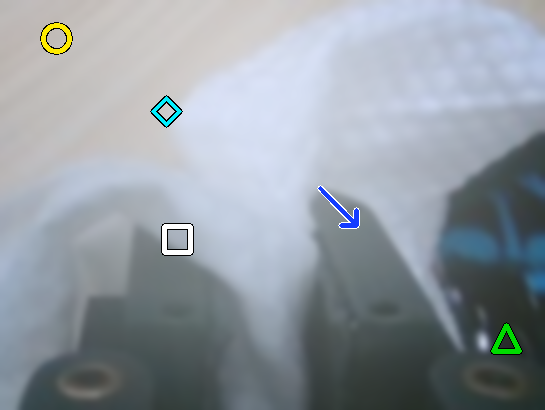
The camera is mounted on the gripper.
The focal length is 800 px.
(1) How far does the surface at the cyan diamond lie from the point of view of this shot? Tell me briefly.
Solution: 7.7 in or so.
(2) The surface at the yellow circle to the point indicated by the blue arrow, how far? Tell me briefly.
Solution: I'd say 5.6 in.
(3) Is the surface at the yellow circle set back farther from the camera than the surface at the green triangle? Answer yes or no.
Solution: yes
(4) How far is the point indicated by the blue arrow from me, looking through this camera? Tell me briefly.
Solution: Roughly 3.1 in from the viewpoint.
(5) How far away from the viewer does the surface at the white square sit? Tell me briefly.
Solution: The camera is 2.7 in from the surface at the white square.
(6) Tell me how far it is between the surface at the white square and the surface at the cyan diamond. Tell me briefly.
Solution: Around 5.2 in.
